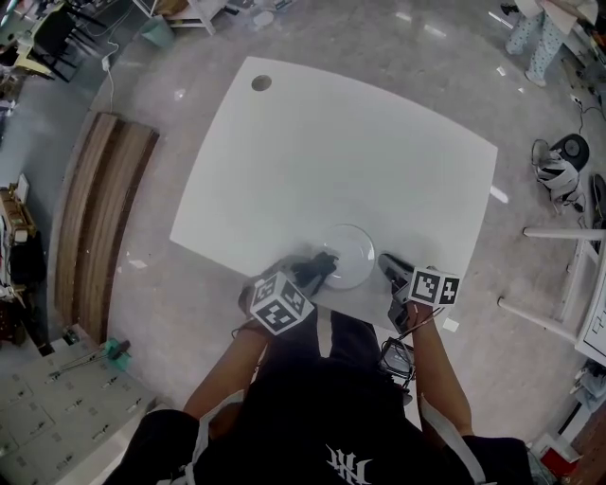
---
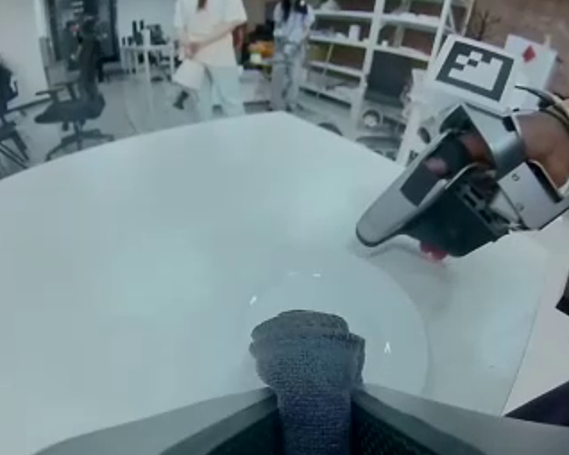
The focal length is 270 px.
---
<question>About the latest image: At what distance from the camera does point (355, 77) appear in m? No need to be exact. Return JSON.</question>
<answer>{"result_m": 4.3}</answer>
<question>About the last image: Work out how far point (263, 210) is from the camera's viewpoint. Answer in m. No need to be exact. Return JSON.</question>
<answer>{"result_m": 0.3}</answer>
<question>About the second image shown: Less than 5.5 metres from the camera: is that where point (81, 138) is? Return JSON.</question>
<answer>{"result": true}</answer>
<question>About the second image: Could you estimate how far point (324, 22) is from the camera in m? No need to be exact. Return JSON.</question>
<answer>{"result_m": 4.2}</answer>
